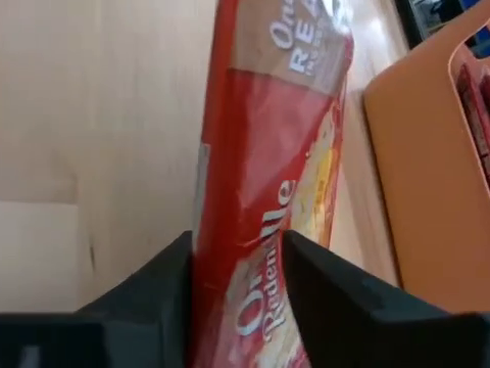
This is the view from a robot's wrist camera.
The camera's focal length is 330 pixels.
In end-effector terms, how much left/right and up/down until the tool tip points at the red bag at x=283, y=40?
A) right by 0.3 inches and down by 2.4 inches
B) right by 0.3 inches and up by 2.4 inches
-> B) right by 0.3 inches and up by 2.4 inches
